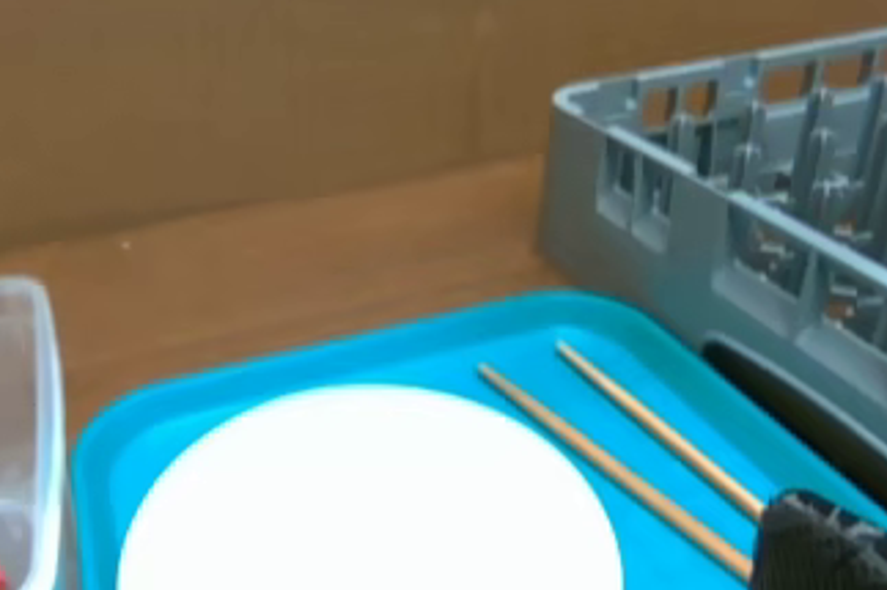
Q1. How much do the fingers need to go left or right to get in line with the large white plate at <374, 561>? Tell me briefly.
A1. 17 mm right.

Q2. How far in front of the end effector tip, along its axis, is the large white plate at <374, 561>? Tell me briefly.
A2. About 184 mm along the axis.

